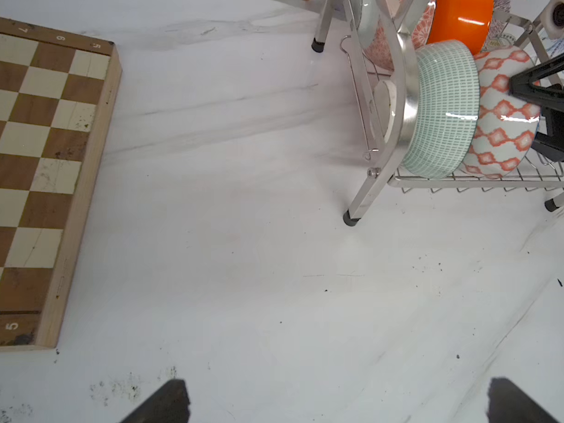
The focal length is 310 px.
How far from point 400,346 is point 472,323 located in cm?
8.9

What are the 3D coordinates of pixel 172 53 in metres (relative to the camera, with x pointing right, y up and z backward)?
(-0.110, 0.155, -0.360)

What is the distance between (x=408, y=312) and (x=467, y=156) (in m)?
0.15

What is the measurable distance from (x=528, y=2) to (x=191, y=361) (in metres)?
0.67

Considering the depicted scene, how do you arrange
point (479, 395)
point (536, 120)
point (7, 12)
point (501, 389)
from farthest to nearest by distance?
1. point (7, 12)
2. point (479, 395)
3. point (536, 120)
4. point (501, 389)

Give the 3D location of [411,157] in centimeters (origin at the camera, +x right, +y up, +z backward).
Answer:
(11.1, 4.3, -24.9)

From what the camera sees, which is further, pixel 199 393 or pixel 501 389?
pixel 199 393

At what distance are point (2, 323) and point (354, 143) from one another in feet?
1.04

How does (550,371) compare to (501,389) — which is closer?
(501,389)

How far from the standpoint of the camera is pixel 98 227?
0.907ft

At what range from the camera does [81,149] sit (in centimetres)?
27.0

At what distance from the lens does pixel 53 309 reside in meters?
0.23

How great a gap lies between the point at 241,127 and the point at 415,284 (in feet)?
0.77

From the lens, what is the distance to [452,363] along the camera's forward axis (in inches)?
10.61

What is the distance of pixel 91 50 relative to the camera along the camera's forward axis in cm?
30.8

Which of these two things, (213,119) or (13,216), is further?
(213,119)

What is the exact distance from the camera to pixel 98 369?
0.24 metres

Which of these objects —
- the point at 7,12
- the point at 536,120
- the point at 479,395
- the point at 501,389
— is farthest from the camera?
the point at 7,12

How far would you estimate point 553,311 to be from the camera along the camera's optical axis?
309mm

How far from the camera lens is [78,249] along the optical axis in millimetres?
263

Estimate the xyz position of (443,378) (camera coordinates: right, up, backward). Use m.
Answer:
(0.152, -0.147, -0.264)

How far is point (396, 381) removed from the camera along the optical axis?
0.26 metres

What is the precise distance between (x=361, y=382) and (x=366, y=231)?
0.13 metres
